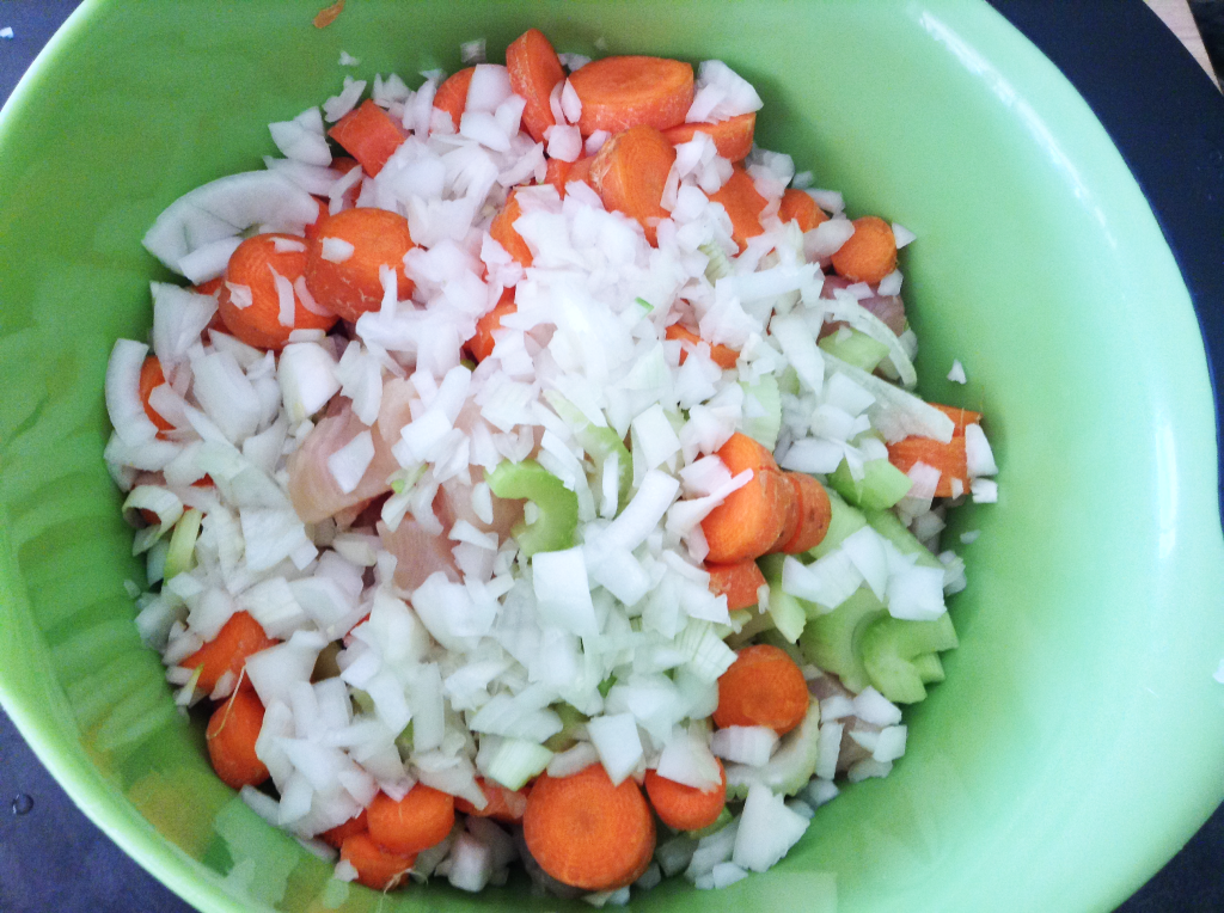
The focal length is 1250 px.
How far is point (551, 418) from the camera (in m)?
0.267
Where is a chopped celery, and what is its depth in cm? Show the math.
Location: (843, 638)
Edges: (830, 671), (863, 587)
Size in pixels = √((863 − 830)² + (671 − 587)²) = 90 px
Actual size ≈ 2.1 cm
Depth = focal length × actual size ÷ size in pixels = 1250 × 2.1 ÷ 90 = 29.2 cm
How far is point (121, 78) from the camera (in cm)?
25.7
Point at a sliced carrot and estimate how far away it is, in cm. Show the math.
Location: (747, 504)
Edges: (735, 561), (759, 445)
Size in pixels = √((759 − 735)² + (561 − 445)²) = 118 px
Actual size ≈ 2.5 cm
Depth = focal length × actual size ÷ size in pixels = 1250 × 2.5 ÷ 118 = 26.5 cm
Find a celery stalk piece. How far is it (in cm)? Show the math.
Location: (544, 498)
Edges: (507, 460), (567, 547)
Size in pixels = √((567 − 507)² + (547 − 460)²) = 106 px
Actual size ≈ 2.2 cm
Depth = focal length × actual size ÷ size in pixels = 1250 × 2.2 ÷ 106 = 25.9 cm
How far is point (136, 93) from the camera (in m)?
0.261
